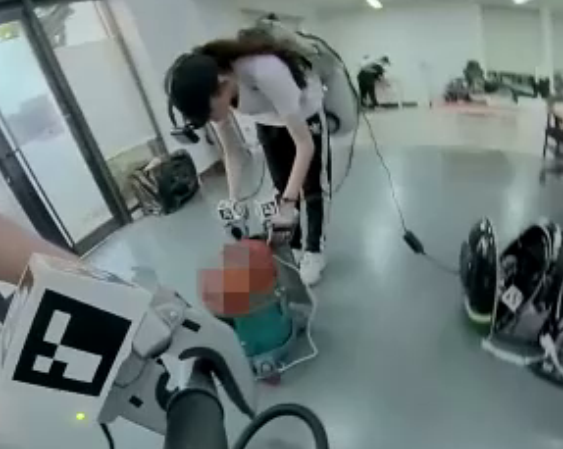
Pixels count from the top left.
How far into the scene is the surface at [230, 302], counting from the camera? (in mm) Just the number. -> 920
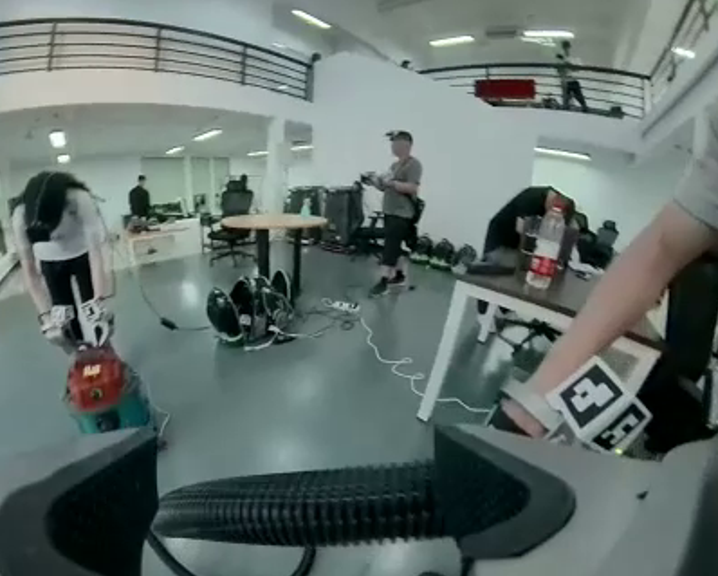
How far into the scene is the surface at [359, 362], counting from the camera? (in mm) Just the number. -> 1734
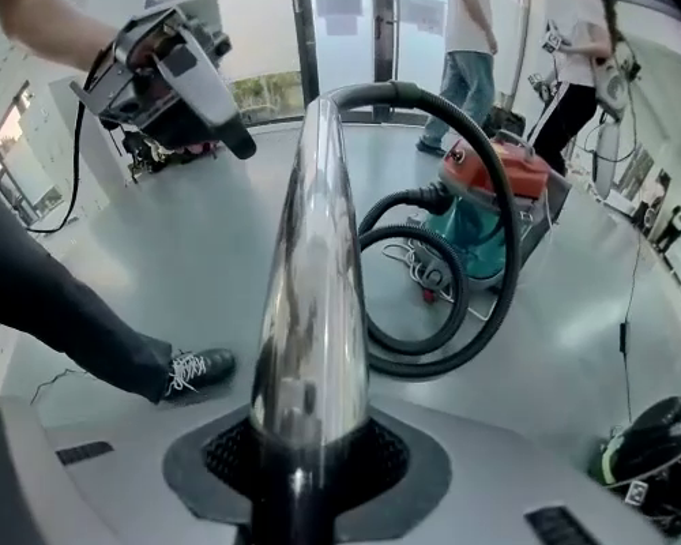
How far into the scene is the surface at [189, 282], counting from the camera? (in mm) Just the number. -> 672
